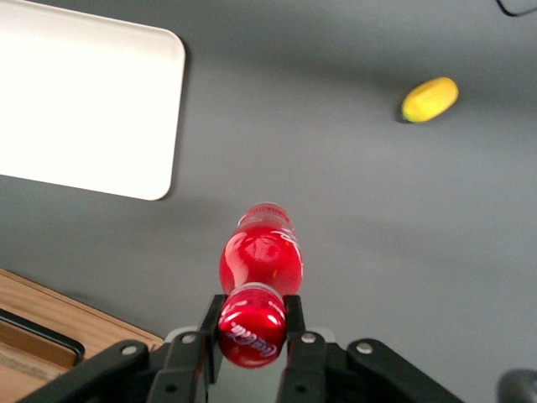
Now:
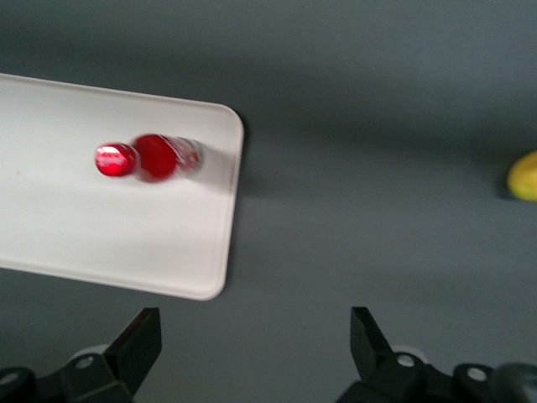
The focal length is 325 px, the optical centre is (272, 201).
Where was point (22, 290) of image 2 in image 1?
out of view
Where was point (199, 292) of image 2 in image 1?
[149, 194]
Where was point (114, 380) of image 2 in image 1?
on the gripper
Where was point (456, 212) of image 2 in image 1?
[362, 131]
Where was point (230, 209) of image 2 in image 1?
[174, 123]
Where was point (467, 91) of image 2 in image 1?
[373, 28]
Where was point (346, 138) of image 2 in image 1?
[273, 64]
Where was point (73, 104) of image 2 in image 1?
[30, 21]
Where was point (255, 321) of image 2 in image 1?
[197, 220]
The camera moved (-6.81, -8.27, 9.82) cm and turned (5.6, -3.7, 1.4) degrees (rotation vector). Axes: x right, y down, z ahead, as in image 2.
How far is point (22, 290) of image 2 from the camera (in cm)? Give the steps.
Same point in image 1: out of view, so can't triangulate
Depth by eye ≈ 47.4 cm
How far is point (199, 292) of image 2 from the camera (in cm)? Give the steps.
Same point in image 1: (149, 194)
Lens distortion: small
With the camera's turn undone = (149, 194) rotated by (-5.6, 3.7, -1.4) degrees = (172, 228)
Disparity in y = 228 − 292 = -64 px
Pixels from centre = 228 − 201 = 27 px
Depth = (focal length × move down − pixels from centre × move ahead) / disparity = (325 × (-8.27) − 27 × 9.82) / (-64) = (-2687.75 − 265.14) / (-64) = -2952.89 / (-64) = 46.1 cm
